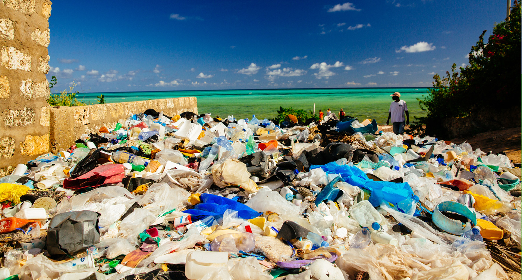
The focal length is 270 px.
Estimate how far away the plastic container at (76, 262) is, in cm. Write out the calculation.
Edges: (63, 265), (92, 254)
Physical size ~ 18.1 cm
Size in the image = sqrt((92 - 63)**2 + (265 - 254)**2) = 31 px
Distance from the camera = focal length * physical size / size in the image = 270 * 18.1 / 31 = 157.6 cm
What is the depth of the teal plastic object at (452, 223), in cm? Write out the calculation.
Edges: (431, 218), (476, 218)
Physical size ~ 34.6 cm
Size in the image = 476 - 431 = 45 px
Distance from the camera = focal length * physical size / size in the image = 270 * 34.6 / 45 = 207.6 cm
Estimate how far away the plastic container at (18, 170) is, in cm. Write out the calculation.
Edges: (11, 174), (27, 166)
Physical size ~ 19.8 cm
Size in the image = sqrt((27 - 11)**2 + (174 - 166)**2) = 18 px
Distance from the camera = focal length * physical size / size in the image = 270 * 19.8 / 18 = 297.0 cm
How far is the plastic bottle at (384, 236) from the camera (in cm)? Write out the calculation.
Edges: (371, 223), (397, 246)
Physical size ~ 23.6 cm
Size in the image = sqrt((397 - 371)**2 + (246 - 223)**2) = 35 px
Distance from the camera = focal length * physical size / size in the image = 270 * 23.6 / 35 = 182.1 cm
